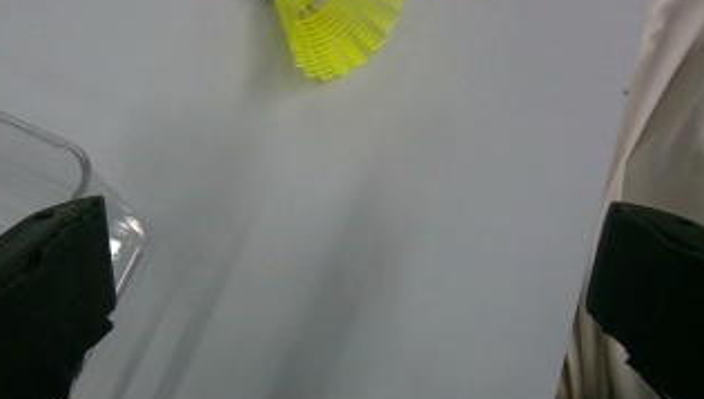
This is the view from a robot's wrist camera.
Operator: Can you estimate how far the pale sleeve at pixel [702, 132] is from the shuttlecock at pixel [335, 3], in mm?
Robot: approx 192 mm
Operator: Can you estimate how far the spot at [656, 39] is from the spot at [201, 248], in mm?
Robot: approx 284 mm
Operator: Can you estimate how far the spot at [386, 333] is from the spot at [357, 139], in mm?
Robot: approx 91 mm
Operator: Can you estimate how far the spot at [335, 333] is from the spot at [235, 208], in mm?
Robot: approx 71 mm
Operator: Say the depth of the spot at [235, 208]. In mm, please.
Robot: Somewhere near 218 mm.
